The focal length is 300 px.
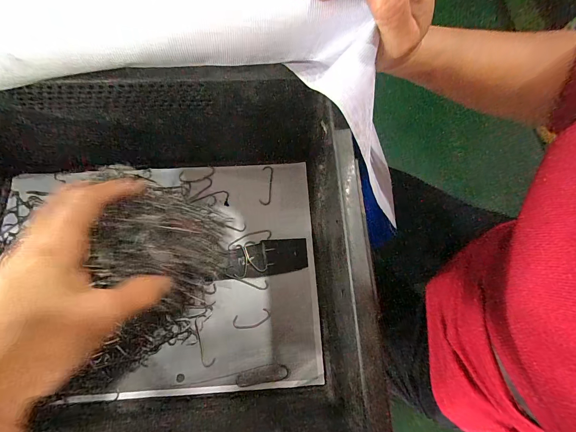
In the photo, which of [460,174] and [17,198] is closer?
[17,198]

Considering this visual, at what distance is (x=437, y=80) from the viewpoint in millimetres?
276

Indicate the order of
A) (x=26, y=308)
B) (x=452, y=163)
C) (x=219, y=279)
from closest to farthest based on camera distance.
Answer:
(x=26, y=308), (x=219, y=279), (x=452, y=163)

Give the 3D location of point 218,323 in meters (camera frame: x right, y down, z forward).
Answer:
(-0.061, 0.095, 0.262)

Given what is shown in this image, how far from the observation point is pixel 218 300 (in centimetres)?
27.1

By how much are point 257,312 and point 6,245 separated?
24.1 centimetres

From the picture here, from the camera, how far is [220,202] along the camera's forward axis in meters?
0.30

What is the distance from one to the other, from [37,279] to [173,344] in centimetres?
14.8

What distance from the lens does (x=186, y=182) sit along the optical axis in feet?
1.00

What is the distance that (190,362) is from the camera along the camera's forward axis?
25.0 cm

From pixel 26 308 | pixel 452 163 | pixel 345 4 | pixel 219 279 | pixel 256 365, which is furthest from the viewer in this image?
pixel 452 163

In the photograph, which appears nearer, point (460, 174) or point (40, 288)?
point (40, 288)

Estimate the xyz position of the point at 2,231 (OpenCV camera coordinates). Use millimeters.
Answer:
(-268, 15, 281)

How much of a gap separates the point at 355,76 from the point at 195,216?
194 millimetres

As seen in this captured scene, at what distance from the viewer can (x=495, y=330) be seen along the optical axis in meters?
0.31

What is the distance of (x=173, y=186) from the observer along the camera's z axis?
0.989 ft

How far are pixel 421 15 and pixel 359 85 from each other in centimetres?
5.6

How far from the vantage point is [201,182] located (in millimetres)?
304

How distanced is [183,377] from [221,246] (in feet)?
0.37

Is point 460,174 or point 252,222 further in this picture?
point 460,174

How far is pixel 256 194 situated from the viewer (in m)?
0.30

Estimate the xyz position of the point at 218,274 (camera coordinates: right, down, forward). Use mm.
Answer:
(-65, 55, 279)

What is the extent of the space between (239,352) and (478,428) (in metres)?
0.32
